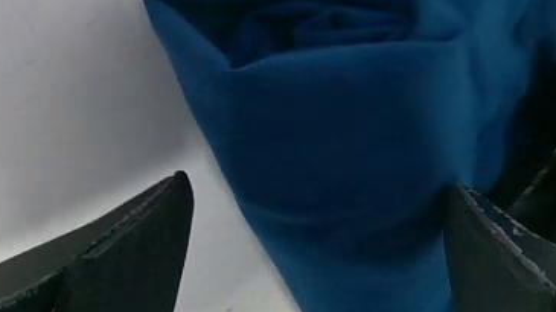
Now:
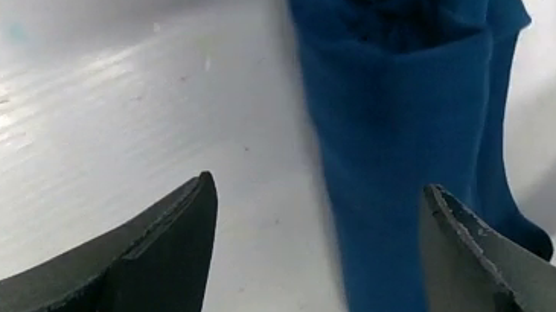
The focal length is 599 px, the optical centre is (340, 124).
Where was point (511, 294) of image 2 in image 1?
on the gripper
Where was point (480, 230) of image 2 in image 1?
on the gripper
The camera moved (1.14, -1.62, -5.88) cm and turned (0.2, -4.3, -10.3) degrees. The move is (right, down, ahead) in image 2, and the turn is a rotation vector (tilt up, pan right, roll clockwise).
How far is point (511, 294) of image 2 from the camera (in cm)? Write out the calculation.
In image 1: it moves with the camera, so can't triangulate
Depth by eye ~ 8.1 cm
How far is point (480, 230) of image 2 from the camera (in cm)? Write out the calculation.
In image 1: it moves with the camera, so can't triangulate
Depth by eye ~ 11.0 cm
